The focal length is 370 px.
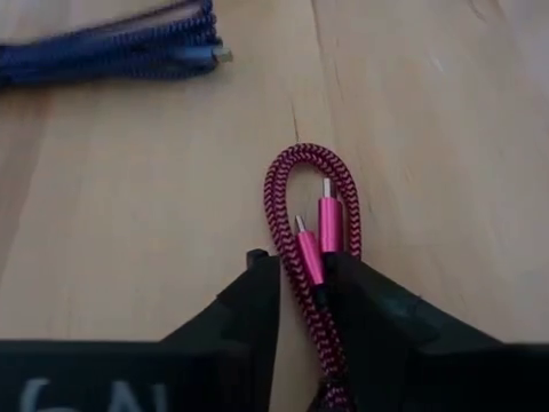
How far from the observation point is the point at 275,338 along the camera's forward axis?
0.294ft

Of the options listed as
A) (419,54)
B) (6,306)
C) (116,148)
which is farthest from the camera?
(419,54)

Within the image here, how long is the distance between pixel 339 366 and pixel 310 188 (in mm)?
56

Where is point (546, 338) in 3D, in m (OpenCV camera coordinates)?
(0.081, 0.039, 0.108)

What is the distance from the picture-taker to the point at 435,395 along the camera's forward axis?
0.176 feet

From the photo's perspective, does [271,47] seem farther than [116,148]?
Yes

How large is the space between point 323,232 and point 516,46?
0.133 m

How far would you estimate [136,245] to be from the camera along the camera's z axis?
0.118m

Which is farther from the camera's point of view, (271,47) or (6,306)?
(271,47)

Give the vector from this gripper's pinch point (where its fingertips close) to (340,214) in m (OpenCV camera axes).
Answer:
(0.009, -0.017, 0.007)

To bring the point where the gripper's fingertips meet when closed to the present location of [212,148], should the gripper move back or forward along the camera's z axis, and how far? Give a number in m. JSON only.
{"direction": "forward", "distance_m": 0.027}

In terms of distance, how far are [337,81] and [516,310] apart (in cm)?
10.4

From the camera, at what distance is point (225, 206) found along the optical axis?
0.123 meters

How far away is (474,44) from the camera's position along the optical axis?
0.163m

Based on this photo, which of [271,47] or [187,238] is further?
[271,47]

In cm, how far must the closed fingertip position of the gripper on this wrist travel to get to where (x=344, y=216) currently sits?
2.4

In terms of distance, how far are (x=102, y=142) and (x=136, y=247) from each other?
4.6 cm

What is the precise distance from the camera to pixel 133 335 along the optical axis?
0.106 meters

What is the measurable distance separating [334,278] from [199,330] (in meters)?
0.051

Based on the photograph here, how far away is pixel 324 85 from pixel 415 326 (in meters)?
0.112

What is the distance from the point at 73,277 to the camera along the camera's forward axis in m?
0.114

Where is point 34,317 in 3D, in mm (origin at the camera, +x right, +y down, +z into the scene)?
(-70, 33, 108)

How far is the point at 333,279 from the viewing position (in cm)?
10.8

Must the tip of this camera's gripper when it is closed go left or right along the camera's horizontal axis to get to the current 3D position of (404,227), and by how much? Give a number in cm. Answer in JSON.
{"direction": "right", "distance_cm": 3.2}

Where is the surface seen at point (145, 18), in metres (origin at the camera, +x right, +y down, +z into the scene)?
(-0.051, -0.074, 0.148)

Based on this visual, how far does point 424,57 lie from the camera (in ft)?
0.522

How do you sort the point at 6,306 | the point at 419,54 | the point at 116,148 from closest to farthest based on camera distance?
the point at 6,306
the point at 116,148
the point at 419,54
